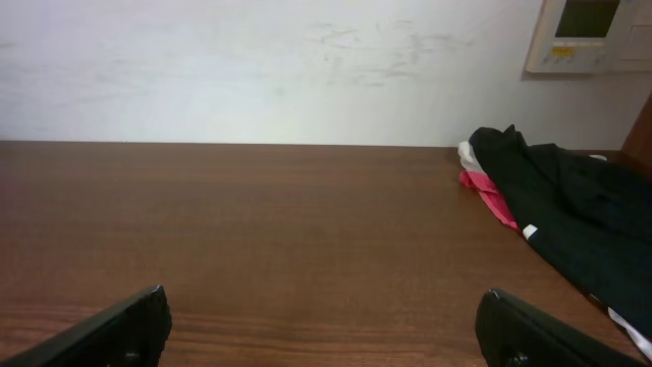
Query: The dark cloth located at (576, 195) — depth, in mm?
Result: 408 mm
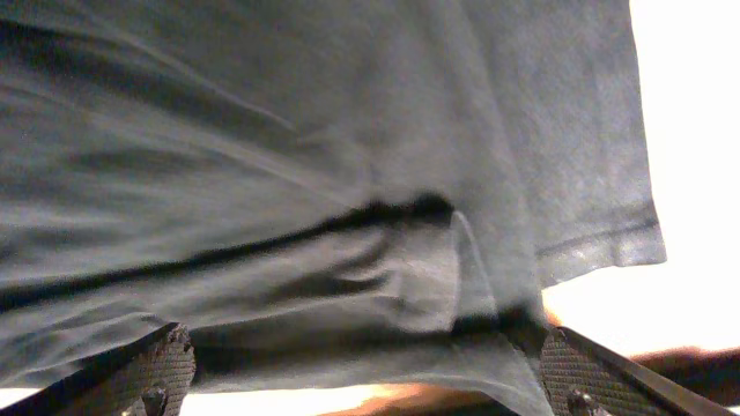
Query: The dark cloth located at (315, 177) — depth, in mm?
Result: 153 mm
